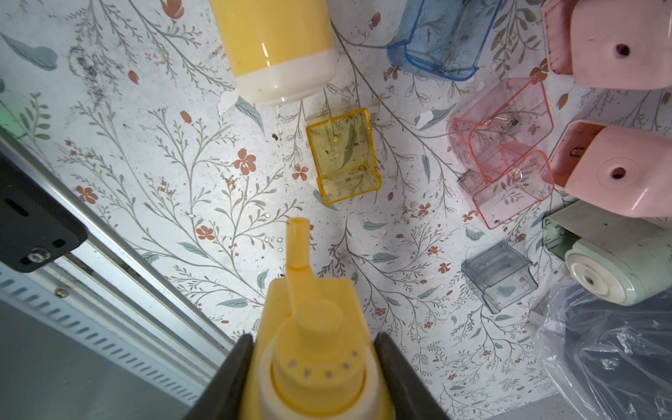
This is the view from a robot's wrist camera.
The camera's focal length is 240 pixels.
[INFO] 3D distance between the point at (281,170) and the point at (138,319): 0.230 metres
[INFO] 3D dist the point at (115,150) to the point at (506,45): 0.304 metres
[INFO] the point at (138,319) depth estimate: 0.261 metres
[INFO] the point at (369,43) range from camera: 0.166 metres
